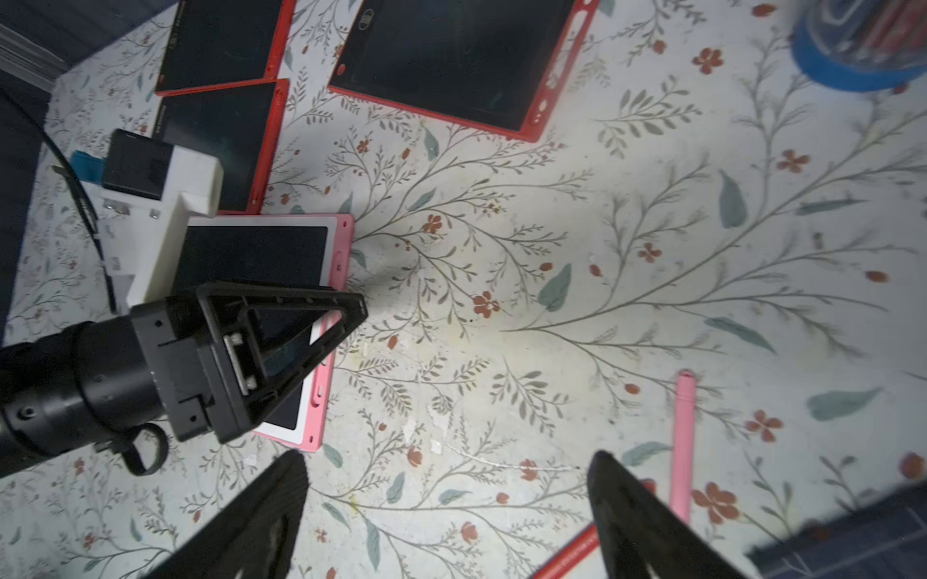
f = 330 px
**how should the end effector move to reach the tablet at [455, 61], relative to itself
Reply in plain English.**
You'd move 0 centimetres right, 12 centimetres up and 26 centimetres forward.

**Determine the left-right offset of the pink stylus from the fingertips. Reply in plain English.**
My estimate is 13 centimetres right.

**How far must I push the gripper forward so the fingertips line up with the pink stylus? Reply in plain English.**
Close to 7 centimetres.

